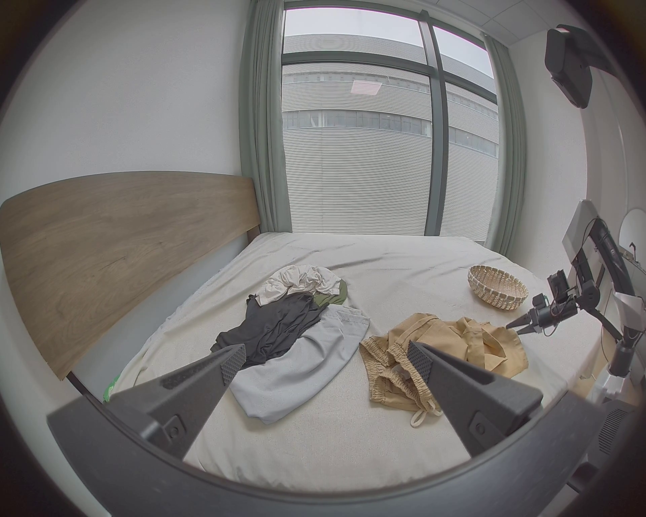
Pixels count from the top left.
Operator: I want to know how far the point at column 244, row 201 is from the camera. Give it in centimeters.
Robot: Roughly 115.4 cm from the viewpoint.
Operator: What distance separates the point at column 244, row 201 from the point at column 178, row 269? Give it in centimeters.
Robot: 75.5 cm or so.
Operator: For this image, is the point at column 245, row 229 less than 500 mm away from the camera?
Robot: No.
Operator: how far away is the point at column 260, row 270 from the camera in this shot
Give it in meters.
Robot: The camera is 0.800 m from the point at column 260, row 270.
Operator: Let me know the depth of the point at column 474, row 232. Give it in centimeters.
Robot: It's about 145.7 cm away.
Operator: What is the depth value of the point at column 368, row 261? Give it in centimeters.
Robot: It's about 89.2 cm away.
